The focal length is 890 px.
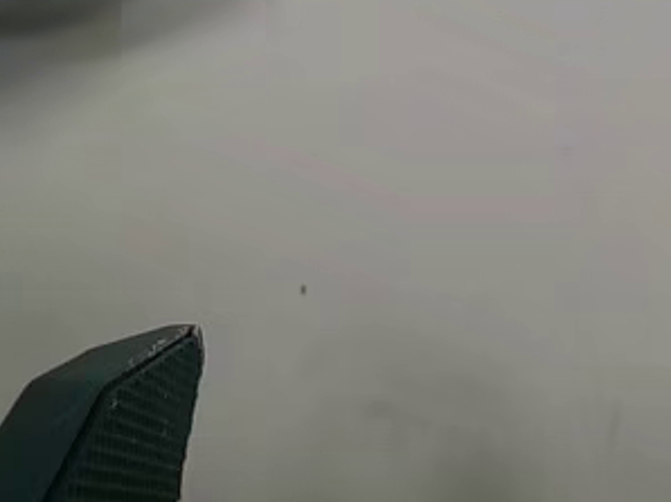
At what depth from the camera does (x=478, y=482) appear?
166mm

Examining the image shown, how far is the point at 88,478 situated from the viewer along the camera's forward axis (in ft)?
0.24

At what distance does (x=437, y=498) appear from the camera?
0.16 meters

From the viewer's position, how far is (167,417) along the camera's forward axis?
94 millimetres

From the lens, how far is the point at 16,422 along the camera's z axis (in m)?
0.08

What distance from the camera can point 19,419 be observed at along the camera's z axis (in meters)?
0.08
